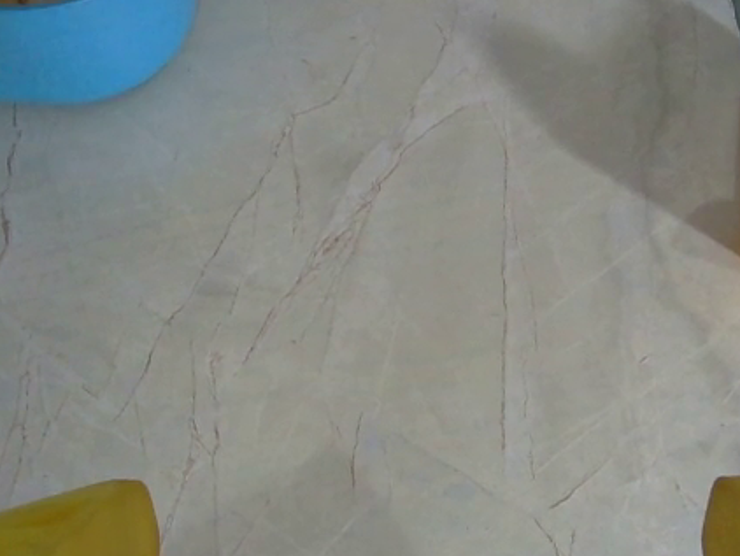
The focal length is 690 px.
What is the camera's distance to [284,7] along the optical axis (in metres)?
0.246

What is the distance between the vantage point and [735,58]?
9.59 inches

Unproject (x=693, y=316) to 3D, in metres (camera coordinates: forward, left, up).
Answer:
(0.196, -0.095, -0.011)

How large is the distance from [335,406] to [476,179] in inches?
3.31

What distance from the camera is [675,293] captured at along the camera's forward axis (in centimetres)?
19.9

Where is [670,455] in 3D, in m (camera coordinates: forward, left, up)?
(0.178, -0.080, -0.047)

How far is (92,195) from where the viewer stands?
208 millimetres

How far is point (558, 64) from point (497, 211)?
6.9 centimetres

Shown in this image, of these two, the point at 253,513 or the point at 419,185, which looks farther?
the point at 419,185

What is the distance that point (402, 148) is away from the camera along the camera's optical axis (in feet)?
0.721

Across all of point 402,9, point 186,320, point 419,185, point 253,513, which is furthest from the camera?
point 402,9

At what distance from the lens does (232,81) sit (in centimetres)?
23.0

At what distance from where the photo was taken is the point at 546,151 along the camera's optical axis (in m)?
0.221

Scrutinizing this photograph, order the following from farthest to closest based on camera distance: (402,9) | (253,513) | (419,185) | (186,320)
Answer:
(402,9) > (419,185) > (186,320) > (253,513)

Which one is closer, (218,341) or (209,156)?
(218,341)

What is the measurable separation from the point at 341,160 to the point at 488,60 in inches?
2.68

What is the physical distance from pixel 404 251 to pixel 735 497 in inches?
5.12

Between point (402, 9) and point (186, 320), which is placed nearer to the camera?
point (186, 320)

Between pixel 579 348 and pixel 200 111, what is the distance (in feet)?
0.455

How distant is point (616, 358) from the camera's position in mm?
190

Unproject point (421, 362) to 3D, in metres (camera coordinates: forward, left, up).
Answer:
(0.188, -0.014, -0.023)

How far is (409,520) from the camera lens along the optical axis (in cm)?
16.9

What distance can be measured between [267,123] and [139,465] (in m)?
0.110
